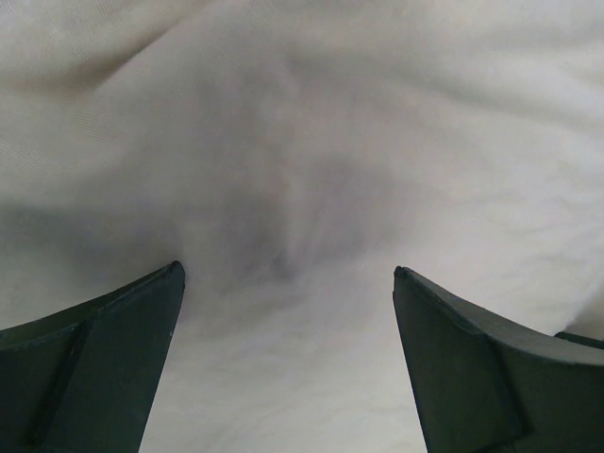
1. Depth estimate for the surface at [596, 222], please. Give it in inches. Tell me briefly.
Seen from the camera, the surface at [596, 222] lies at a depth of 10.8 in.
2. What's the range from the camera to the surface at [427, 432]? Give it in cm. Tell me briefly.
From the lens, the surface at [427, 432] is about 10.8 cm away.
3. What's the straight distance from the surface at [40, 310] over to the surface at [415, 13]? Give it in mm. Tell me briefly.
A string stretched from the surface at [40, 310] to the surface at [415, 13] would measure 183 mm.
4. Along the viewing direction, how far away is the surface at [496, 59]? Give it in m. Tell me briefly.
In camera coordinates, the surface at [496, 59] has a depth of 0.168 m.
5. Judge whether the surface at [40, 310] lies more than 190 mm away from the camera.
nope
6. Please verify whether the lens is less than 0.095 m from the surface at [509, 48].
nope
